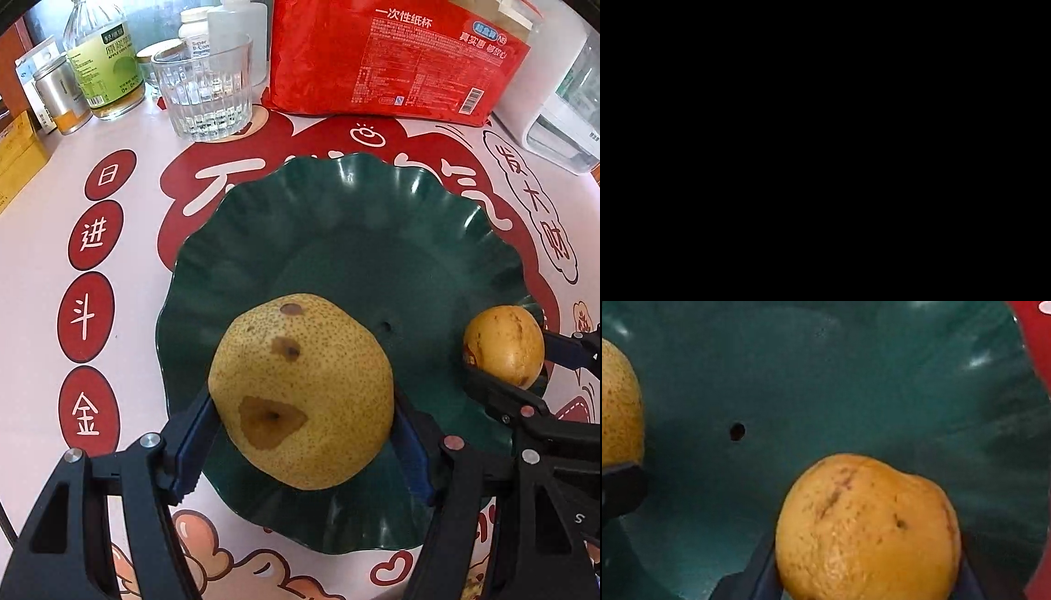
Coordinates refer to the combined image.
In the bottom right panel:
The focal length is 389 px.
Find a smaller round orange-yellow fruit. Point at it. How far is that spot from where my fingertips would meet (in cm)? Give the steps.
Where the fingertips would meet: at (870, 546), depth ≈ 12.9 cm
Smaller round orange-yellow fruit: at (866, 544), depth ≈ 8.9 cm
Forward = object depth − fingertip depth = 8.9 − 12.9 = -4.0 cm
Right of the fingertips ≈ -0.1 cm
Down from the fingertips ≈ -1.2 cm
Straight-line distance = √(forward² + right² + down²) = √((-4.0)² + (-0.1)² + (-1.2)²) = 4.2 cm
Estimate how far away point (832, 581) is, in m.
0.089
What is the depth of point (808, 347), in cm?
16.4
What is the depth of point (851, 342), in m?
0.162
